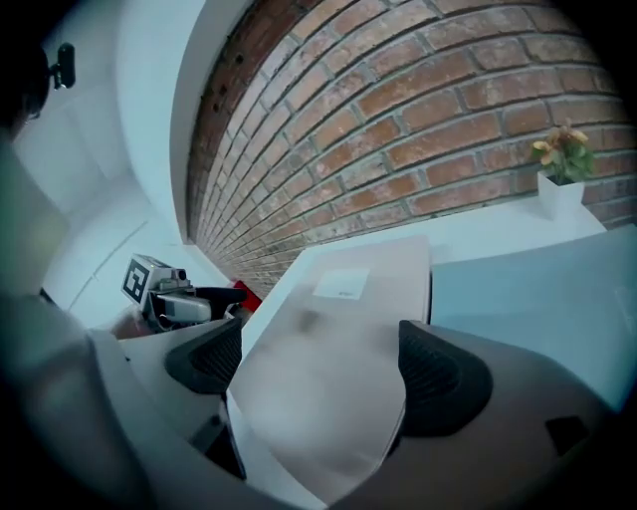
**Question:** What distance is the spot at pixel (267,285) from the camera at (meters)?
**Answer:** 1.255

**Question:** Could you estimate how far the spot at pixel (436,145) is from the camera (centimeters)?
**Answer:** 20.6

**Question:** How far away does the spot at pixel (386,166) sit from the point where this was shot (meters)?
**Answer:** 0.282

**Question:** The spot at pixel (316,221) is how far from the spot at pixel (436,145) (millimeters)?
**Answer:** 379

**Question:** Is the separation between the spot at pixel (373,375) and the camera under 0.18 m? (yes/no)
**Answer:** yes

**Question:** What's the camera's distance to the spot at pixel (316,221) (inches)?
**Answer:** 19.3

